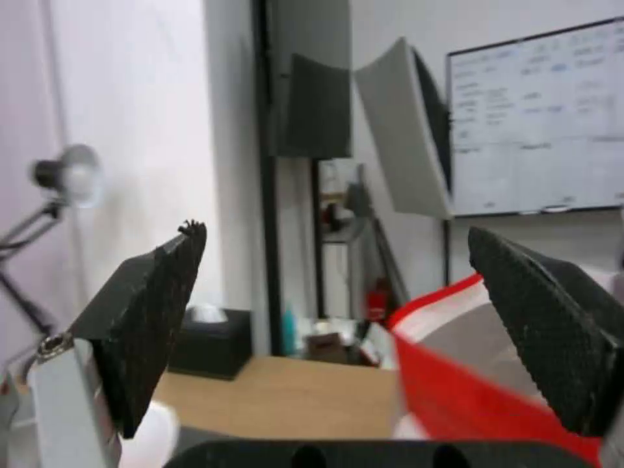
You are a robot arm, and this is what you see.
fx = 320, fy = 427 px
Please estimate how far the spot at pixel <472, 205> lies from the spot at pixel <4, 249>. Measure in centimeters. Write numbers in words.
two hundred sixty-seven centimetres

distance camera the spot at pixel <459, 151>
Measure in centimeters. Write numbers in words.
two hundred fifty centimetres

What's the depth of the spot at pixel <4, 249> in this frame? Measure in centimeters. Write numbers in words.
eighty-two centimetres

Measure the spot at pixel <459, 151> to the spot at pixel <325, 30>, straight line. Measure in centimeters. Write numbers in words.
one hundred sixty-six centimetres

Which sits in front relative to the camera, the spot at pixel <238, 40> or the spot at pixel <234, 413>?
the spot at pixel <234, 413>

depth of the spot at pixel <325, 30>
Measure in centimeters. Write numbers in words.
one hundred twenty-seven centimetres

